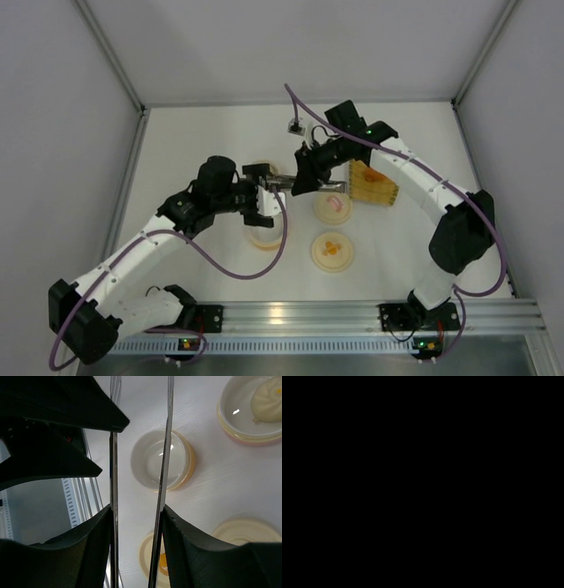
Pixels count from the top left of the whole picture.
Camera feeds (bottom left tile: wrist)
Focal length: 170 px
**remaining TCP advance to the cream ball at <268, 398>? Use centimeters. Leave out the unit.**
15.3

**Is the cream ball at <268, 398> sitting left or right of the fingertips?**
right

